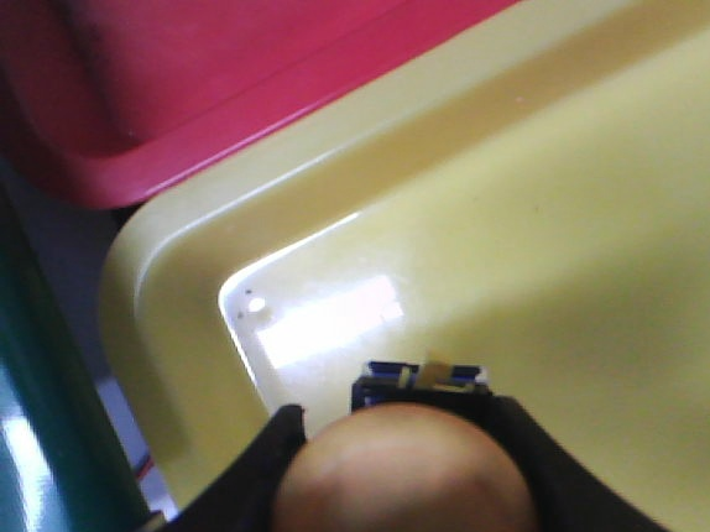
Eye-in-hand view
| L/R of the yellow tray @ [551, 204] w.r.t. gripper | Right |
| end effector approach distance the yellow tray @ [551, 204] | 92 millimeters |
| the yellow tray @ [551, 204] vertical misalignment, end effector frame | 26 millimeters up |
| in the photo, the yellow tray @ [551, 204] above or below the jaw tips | Above |
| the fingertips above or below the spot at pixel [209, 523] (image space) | Above |
